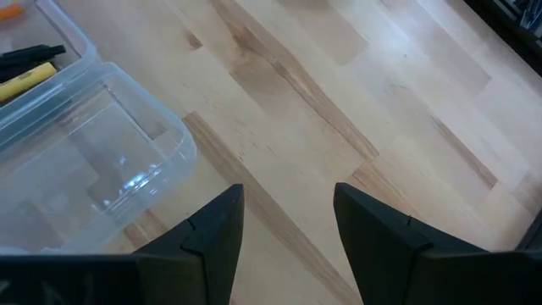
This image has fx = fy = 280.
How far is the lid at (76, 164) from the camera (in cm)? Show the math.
Actual size: about 10.7 cm
Edge pixels: (36, 99), (118, 230)
Size in pixels = sqrt((118 - 36)^2 + (230 - 99)^2) = 155 px
Distance from the camera = focal length * actual size / size in pixels = 280 * 10.7 / 155 = 19.3 cm
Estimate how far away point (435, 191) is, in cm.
24.8
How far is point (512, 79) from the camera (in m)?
0.296
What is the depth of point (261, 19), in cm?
26.1
